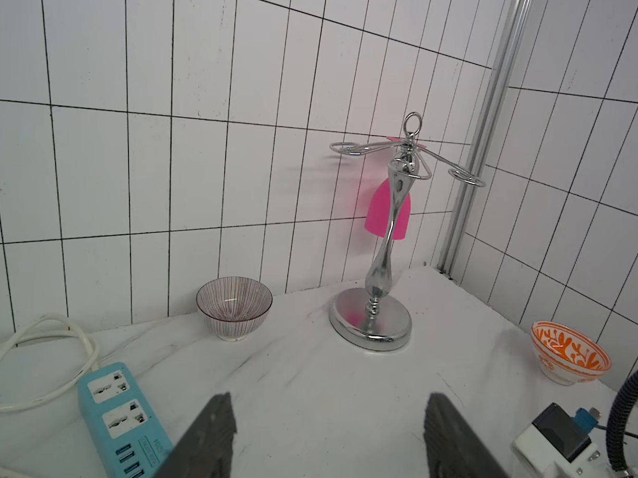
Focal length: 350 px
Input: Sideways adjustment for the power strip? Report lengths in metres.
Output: 0.185 meters to the left, roughly.
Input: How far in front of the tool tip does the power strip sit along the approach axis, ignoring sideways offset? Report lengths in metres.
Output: 0.146 meters along the approach axis.
